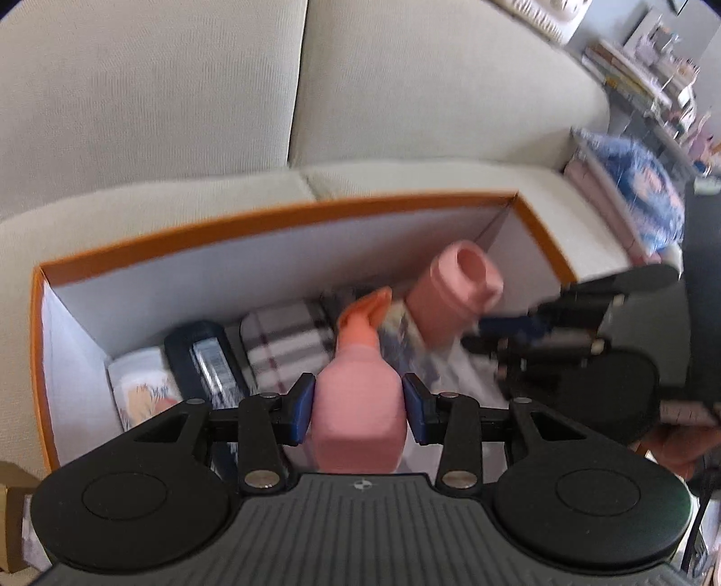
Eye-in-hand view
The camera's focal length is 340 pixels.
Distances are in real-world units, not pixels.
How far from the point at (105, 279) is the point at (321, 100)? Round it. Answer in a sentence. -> The direct distance between the point at (321, 100) and the point at (105, 279) works out to 31 cm.
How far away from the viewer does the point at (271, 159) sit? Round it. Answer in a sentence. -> The point at (271, 159) appears at a camera distance of 34 cm.
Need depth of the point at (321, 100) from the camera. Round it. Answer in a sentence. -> In camera coordinates, the point at (321, 100) has a depth of 32 cm.
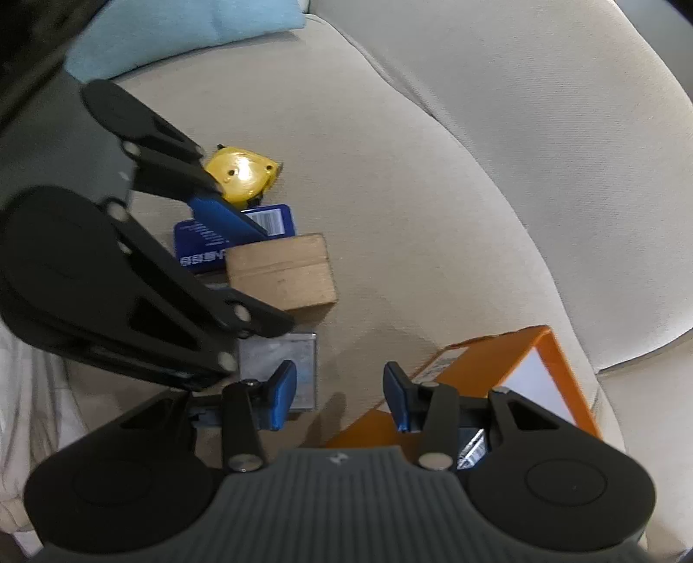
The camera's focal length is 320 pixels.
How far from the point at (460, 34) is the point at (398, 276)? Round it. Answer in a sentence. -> The direct distance between the point at (398, 276) and the point at (460, 34) works out to 31 cm.
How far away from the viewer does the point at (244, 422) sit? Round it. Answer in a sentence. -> The point at (244, 422) appears at a camera distance of 7 cm.
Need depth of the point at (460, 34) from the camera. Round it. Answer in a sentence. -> In camera coordinates, the point at (460, 34) has a depth of 28 cm.
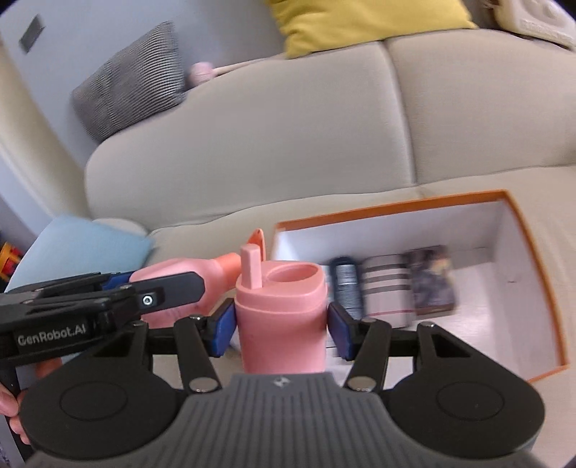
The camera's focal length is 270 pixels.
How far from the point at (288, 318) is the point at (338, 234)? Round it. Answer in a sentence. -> The direct distance between the point at (338, 234) and the point at (288, 318) works out to 22 cm.
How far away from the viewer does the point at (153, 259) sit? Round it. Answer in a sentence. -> The point at (153, 259) appears at a camera distance of 57 cm.
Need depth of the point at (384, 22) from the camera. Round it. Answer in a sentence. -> In camera coordinates, the point at (384, 22) has a depth of 31 cm.
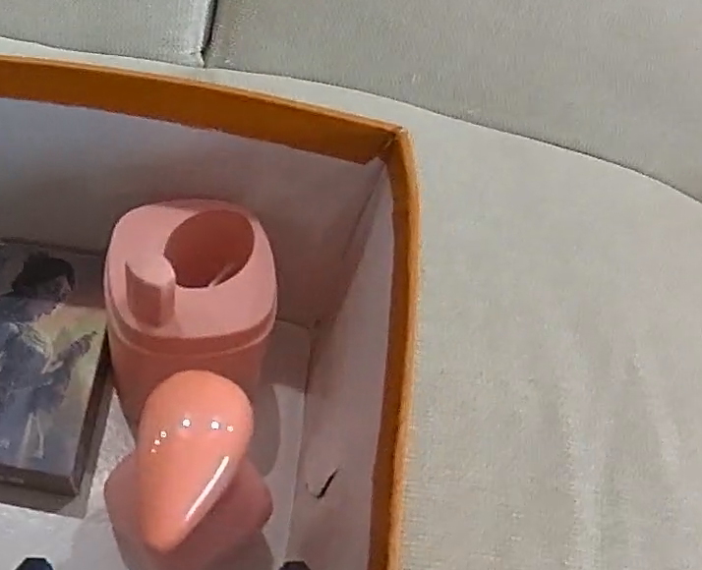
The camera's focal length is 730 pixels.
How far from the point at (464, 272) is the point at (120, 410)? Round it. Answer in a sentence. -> The direct distance between the point at (120, 410) and the point at (464, 272) works out to 18 cm.
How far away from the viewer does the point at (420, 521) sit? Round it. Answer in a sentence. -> The point at (420, 521) appears at a camera distance of 27 cm.
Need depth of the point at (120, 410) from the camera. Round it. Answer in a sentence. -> In camera coordinates, the point at (120, 410) has a depth of 26 cm.
